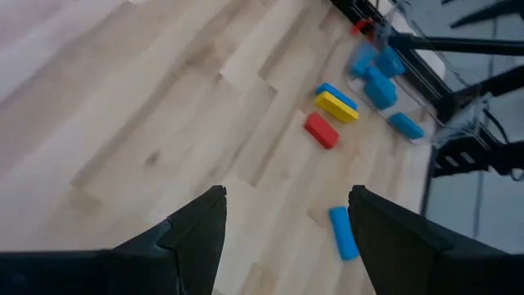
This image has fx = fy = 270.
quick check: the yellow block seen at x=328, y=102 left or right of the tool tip It's right for the yellow block seen at x=328, y=102.
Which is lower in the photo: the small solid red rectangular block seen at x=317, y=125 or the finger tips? The finger tips are lower in the photo.
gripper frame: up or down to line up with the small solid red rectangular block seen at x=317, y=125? It's down.
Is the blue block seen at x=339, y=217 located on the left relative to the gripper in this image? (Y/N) N
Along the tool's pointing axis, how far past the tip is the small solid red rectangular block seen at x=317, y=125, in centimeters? Roughly 32 cm ahead of the tips.
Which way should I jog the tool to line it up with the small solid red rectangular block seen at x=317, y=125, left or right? From what I can see, right.
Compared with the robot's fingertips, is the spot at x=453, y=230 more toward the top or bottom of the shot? The spot at x=453, y=230 is nearer the bottom of the shot than the robot's fingertips.
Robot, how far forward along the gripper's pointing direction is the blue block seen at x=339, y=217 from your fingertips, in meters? The blue block seen at x=339, y=217: 0.24 m.
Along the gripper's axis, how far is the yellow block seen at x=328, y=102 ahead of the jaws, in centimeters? 35 cm in the pointing direction.
